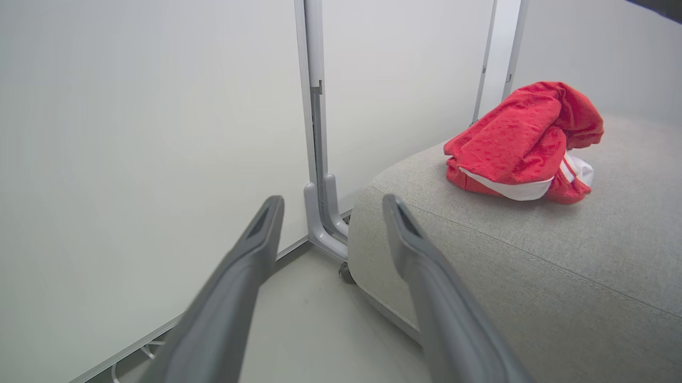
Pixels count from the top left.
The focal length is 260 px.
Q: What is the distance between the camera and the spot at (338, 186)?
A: 81.2 cm
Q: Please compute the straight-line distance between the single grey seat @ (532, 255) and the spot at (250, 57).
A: 56.1 cm
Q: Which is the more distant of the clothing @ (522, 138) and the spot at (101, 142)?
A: the spot at (101, 142)
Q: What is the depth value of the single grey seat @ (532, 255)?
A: 30.2 cm
